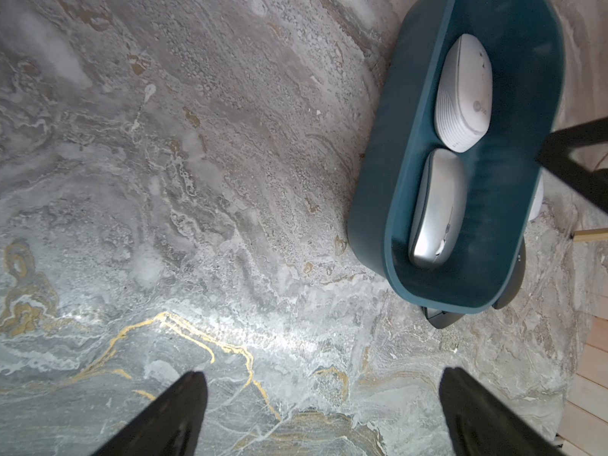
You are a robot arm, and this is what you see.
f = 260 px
If the picture stays fixed, which way must the frame move to put the silver mouse in the centre, left or right? Return JSON.
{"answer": "right"}
Pushed sideways the short way to the frame's border, which border does the silver mouse hit, right or left? Return JSON.
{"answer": "right"}
Would shoving the teal storage box at [516, 27] leftward bring it closer to the middle of the picture? Return JSON.
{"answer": "yes"}
